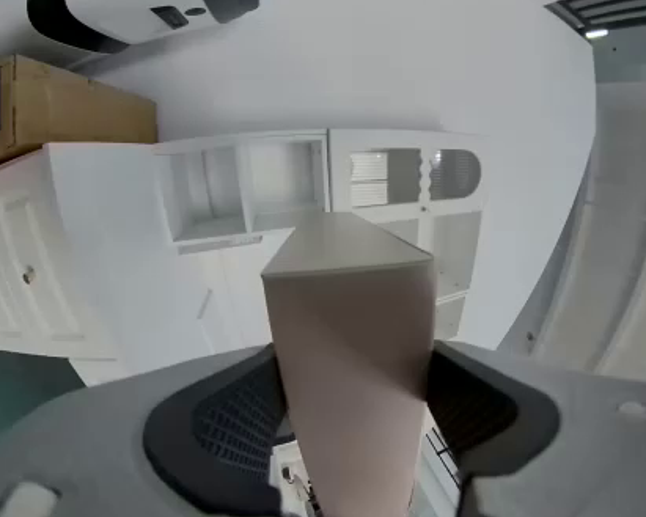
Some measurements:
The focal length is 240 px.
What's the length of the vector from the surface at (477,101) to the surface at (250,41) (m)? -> 1.056 metres
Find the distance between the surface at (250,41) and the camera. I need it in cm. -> 64.5 centimetres
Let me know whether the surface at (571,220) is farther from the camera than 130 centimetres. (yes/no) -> Yes
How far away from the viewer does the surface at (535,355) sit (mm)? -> 4185 millimetres
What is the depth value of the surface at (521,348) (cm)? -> 432.7 centimetres
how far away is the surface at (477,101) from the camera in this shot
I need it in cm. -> 85.5 centimetres
